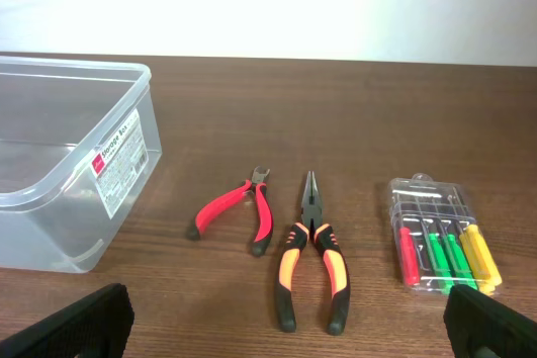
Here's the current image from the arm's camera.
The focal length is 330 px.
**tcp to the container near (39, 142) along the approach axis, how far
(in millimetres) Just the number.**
293

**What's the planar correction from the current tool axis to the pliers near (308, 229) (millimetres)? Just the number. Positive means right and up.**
+17, -84

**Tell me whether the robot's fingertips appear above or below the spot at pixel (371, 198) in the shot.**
below

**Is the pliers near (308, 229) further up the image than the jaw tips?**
yes

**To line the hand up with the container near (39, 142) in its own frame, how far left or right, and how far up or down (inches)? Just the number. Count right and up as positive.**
-11.5, -1.8

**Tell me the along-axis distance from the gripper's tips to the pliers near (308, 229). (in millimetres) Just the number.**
169

